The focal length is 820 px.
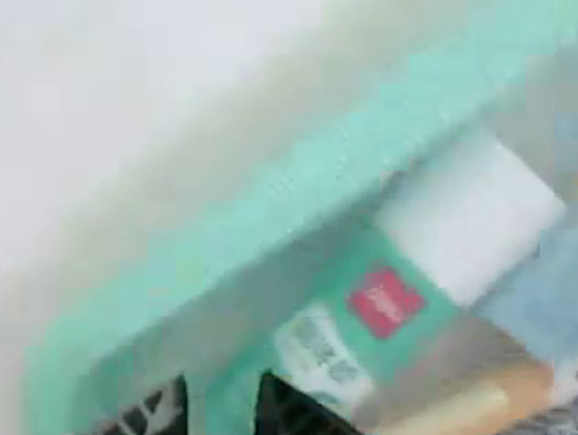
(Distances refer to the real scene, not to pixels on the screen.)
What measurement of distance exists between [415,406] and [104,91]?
83 mm

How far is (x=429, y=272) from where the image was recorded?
5.44 inches

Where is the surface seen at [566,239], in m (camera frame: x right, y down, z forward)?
(0.046, 0.004, 0.140)

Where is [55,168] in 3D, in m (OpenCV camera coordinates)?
(-0.041, -0.009, 0.142)

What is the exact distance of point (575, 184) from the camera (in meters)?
0.147

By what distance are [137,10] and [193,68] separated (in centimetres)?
1.3

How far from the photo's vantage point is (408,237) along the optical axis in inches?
5.45

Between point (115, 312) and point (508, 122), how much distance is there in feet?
0.249

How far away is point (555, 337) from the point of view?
145 millimetres

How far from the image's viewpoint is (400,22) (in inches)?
5.41

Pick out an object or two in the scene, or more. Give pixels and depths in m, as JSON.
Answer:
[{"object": "white eraser", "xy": [426, 246], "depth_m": 0.138}]

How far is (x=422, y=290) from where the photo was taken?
0.139 m

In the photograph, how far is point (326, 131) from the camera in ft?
0.457

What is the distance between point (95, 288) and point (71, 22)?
0.047 metres

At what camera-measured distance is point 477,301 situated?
14.3cm
